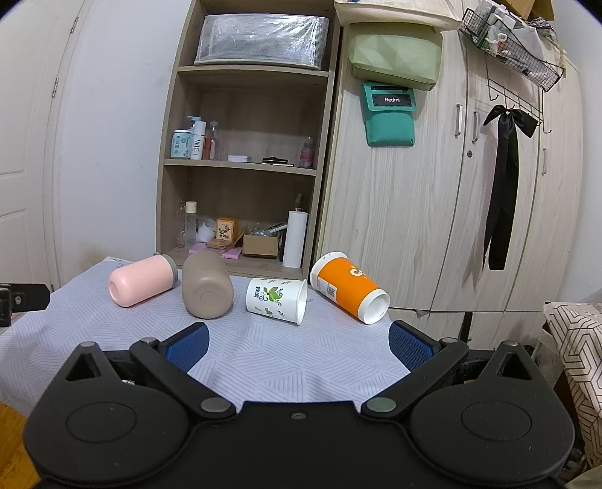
The cloth-covered counter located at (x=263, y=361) vs the white floral cup located at (x=277, y=295), which is nearer the lens?
cloth-covered counter
Tell me the distance from the camera to the pink cup located at (x=141, y=280). Measure in inches. Just the number.
14.7
open gripper how much for the orange cup located at (x=348, y=288), in inches? Just the number.
2.8
